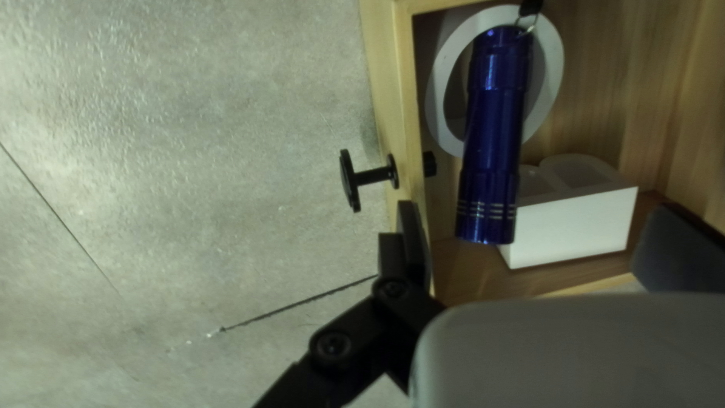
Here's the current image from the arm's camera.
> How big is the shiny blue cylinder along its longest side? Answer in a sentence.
The length of the shiny blue cylinder is about 3.4 inches.
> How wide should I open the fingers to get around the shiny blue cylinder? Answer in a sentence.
The span of the shiny blue cylinder from edge to edge is 0.9 inches.
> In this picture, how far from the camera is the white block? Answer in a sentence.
The estimated depth of the white block from the camera is 8.0 inches.
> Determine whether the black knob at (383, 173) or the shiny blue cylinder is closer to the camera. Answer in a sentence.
Looking at the black knob at (383, 173) and the shiny blue cylinder, the camera sits closer to the shiny blue cylinder.
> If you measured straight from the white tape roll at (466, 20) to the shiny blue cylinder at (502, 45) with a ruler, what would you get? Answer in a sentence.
The Euclidean distance from the white tape roll at (466, 20) to the shiny blue cylinder at (502, 45) measures 0.7 inches.
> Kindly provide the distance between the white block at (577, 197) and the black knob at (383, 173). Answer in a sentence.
The distance separating the white block at (577, 197) and the black knob at (383, 173) is roughly 4.0 inches.
